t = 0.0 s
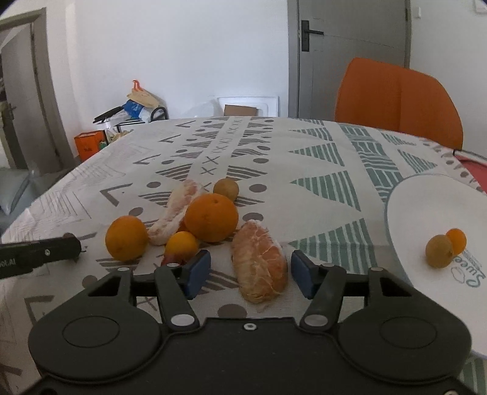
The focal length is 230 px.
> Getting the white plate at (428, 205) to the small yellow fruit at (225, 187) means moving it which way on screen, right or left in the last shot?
left
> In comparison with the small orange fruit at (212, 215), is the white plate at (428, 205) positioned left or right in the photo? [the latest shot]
right
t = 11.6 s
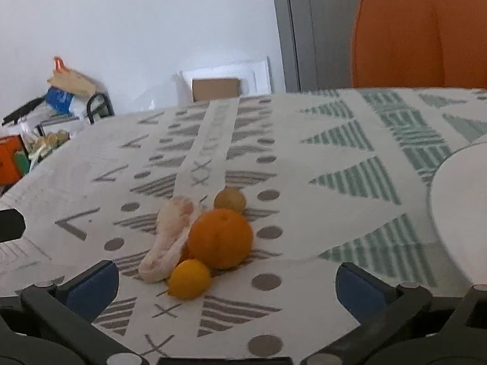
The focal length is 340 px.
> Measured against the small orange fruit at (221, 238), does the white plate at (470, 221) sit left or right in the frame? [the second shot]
right
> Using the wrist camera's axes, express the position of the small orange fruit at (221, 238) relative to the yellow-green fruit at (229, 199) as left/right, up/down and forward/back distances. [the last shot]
0.5 cm to the left, 2.3 cm down, 4.9 cm back
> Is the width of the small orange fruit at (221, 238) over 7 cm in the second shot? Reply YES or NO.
NO
